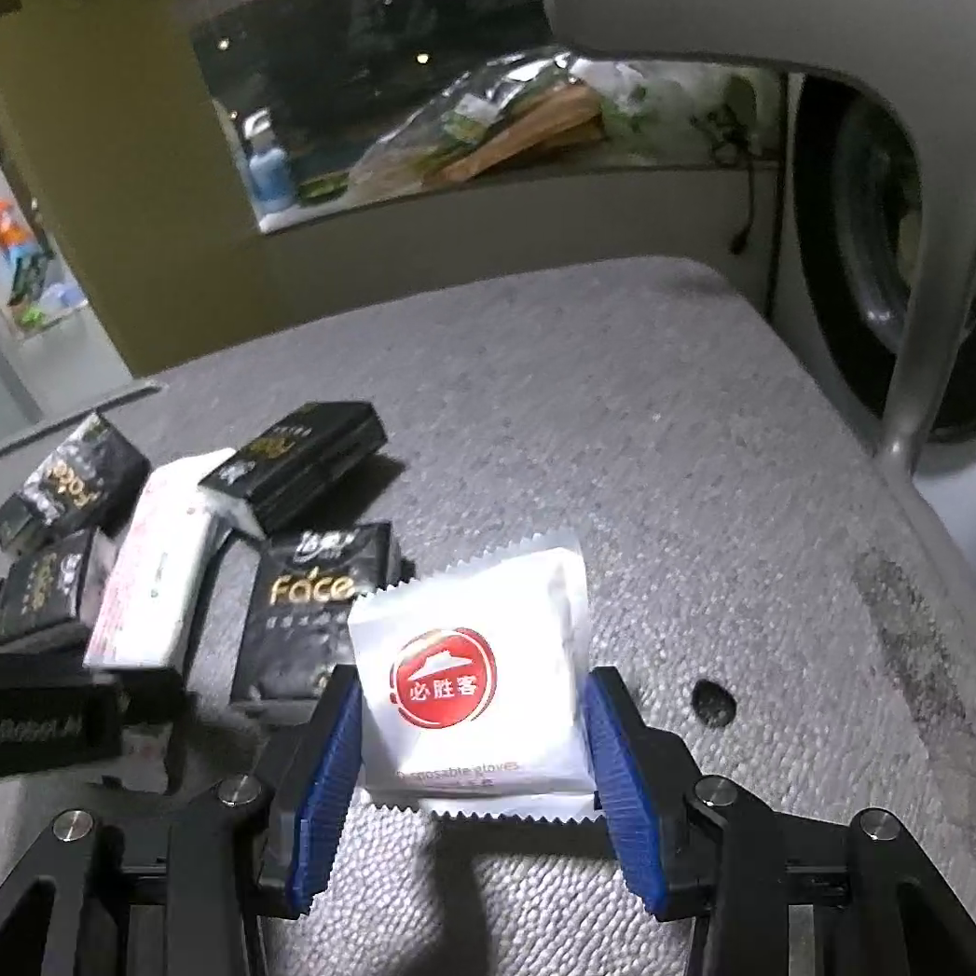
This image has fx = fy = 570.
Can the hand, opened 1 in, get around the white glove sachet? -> No
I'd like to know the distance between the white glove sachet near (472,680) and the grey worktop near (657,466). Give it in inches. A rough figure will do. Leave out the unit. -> 4
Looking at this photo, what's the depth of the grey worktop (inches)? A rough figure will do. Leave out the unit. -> 7
